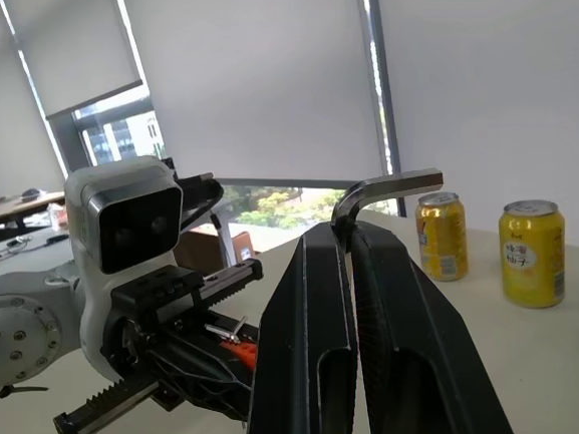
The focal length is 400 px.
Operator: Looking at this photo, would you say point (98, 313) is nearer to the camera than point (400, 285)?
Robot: No
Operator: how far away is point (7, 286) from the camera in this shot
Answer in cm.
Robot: Roughly 23.3cm.
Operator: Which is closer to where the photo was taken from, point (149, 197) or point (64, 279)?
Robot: Pretty sure it's point (149, 197).
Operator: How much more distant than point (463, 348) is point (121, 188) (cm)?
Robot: Something like 11.4cm.
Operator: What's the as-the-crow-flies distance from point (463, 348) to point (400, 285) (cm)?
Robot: I get 1.4cm.
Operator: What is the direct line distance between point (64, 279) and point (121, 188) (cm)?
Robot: Roughly 10.3cm.
